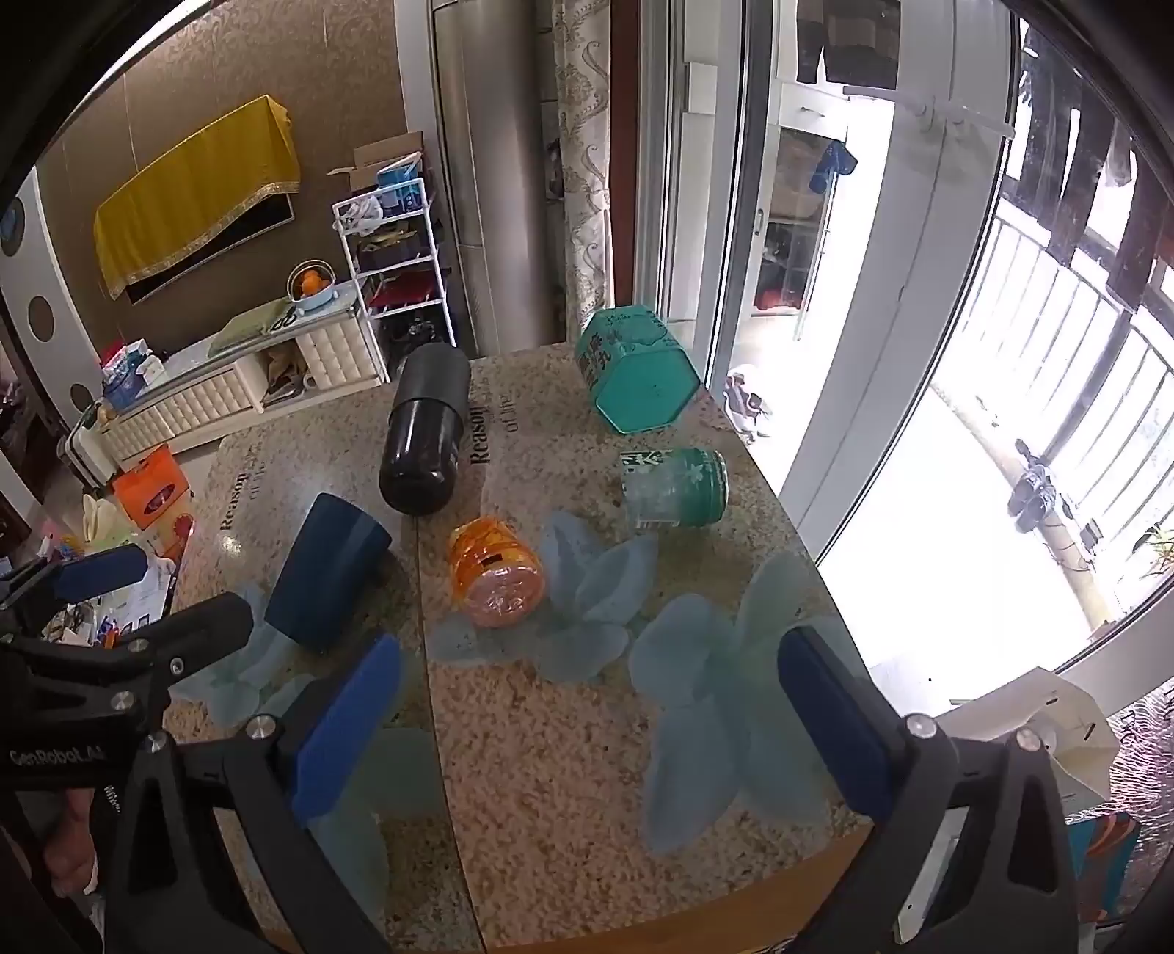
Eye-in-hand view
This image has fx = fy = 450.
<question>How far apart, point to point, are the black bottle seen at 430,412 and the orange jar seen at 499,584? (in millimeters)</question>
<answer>They're about 180 mm apart.</answer>
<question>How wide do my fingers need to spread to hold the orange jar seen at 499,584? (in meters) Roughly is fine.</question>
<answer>I'd put it at 0.06 m.</answer>
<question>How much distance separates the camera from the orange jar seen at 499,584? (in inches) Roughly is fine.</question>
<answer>It's 12 in away.</answer>
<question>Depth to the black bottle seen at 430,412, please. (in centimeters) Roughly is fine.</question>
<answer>Maybe 38 cm.</answer>
